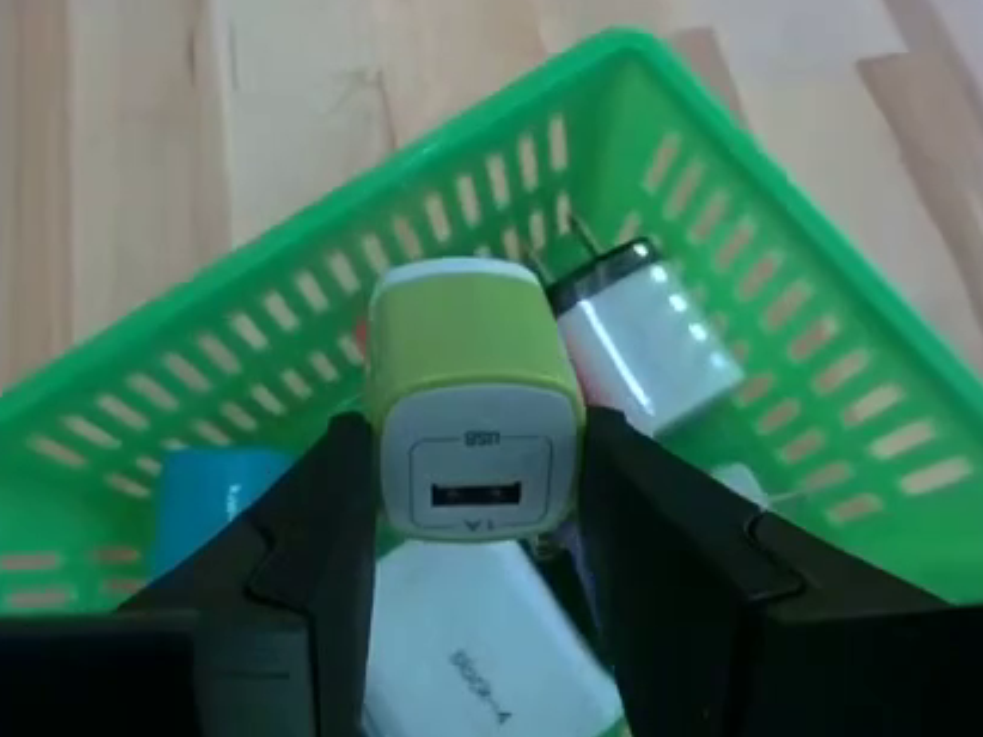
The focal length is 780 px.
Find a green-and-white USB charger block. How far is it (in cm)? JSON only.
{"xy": [474, 400], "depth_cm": 9.9}
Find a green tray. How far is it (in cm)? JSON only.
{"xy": [871, 434], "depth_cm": 12.9}
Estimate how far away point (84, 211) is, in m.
0.211
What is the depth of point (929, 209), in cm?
17.9
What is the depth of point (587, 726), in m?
0.128
